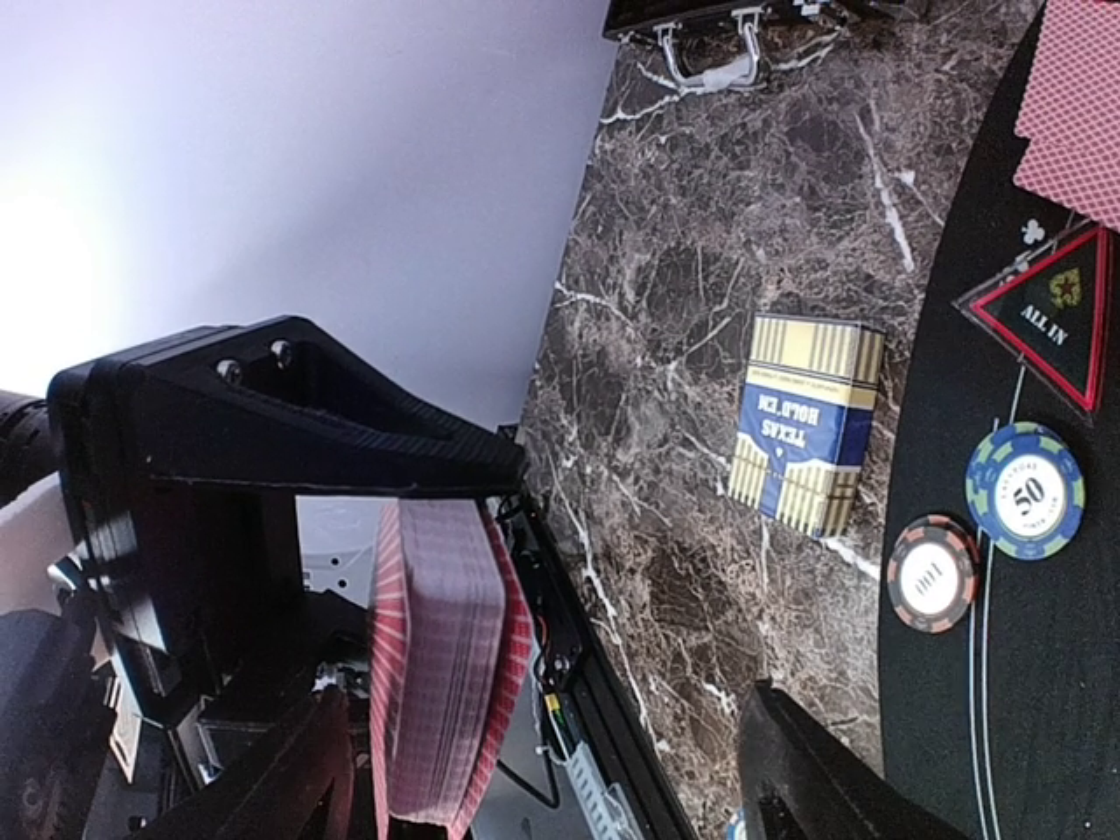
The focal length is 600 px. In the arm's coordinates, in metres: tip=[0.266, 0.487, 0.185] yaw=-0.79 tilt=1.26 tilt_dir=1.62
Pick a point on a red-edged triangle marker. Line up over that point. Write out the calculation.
Red-edged triangle marker: at (1047, 310)
Where the gripper would land: (546, 725)
Offset right in the picture ≈ 0.037 m
Offset up in the picture ≈ 0.097 m
Picture right, in the arm's axes = (cos(yaw), sin(yaw)) = (cos(-0.79), sin(-0.79)) = (0.704, -0.710)
Picture up, in the arm's axes = (-sin(yaw), cos(yaw)) = (0.710, 0.704)
Move = offset right × picture right + offset up × picture up = 0.037 × (0.704, -0.710) + 0.097 × (0.710, 0.704) = (0.095, 0.042) m
Goal = tip + move = (0.266, 0.487) + (0.095, 0.042) = (0.361, 0.529) m
Length of the move = √(0.095² + 0.042²) = 0.104 m
Lined up before moving (within 0.02 m)? 0.104 ≥ 0.02, so no
